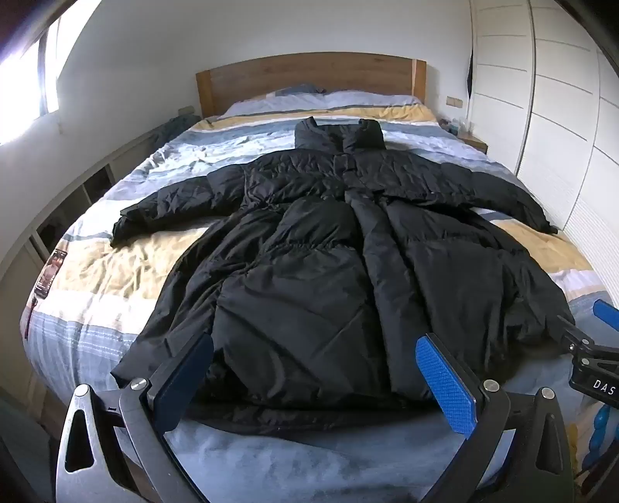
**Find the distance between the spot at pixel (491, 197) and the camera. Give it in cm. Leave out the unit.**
42.5

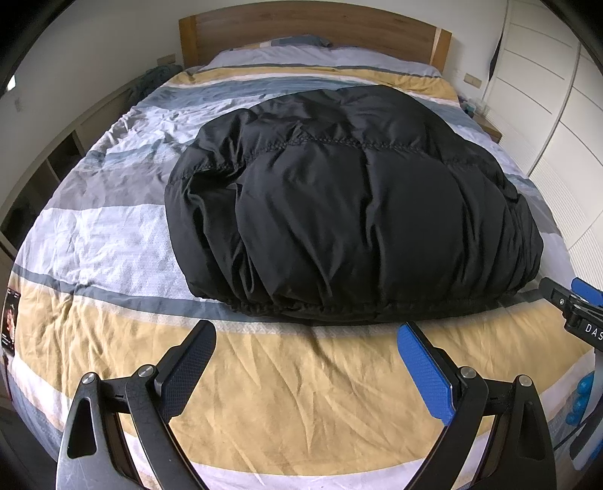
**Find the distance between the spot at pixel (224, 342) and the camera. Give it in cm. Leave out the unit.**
24.0

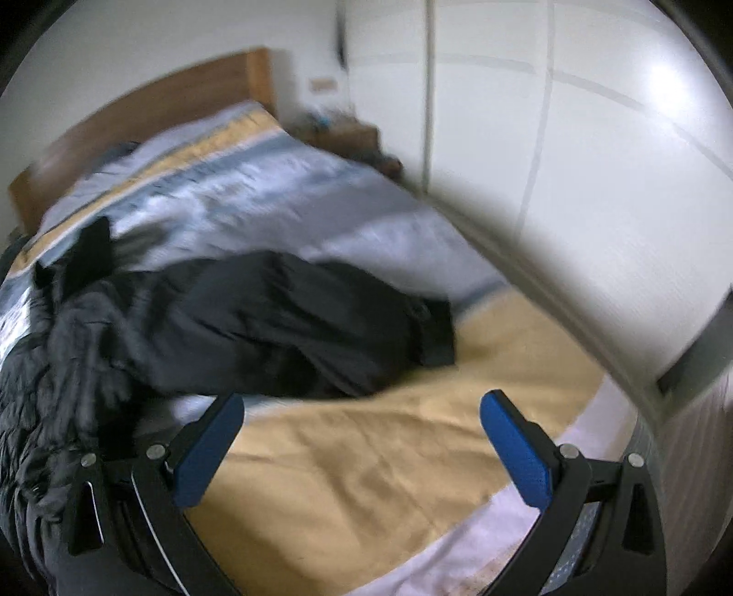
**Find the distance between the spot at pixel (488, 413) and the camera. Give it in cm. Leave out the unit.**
9.9

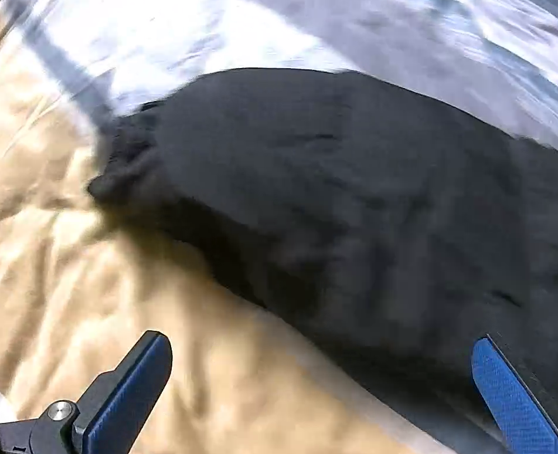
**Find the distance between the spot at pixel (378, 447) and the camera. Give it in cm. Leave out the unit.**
18.3

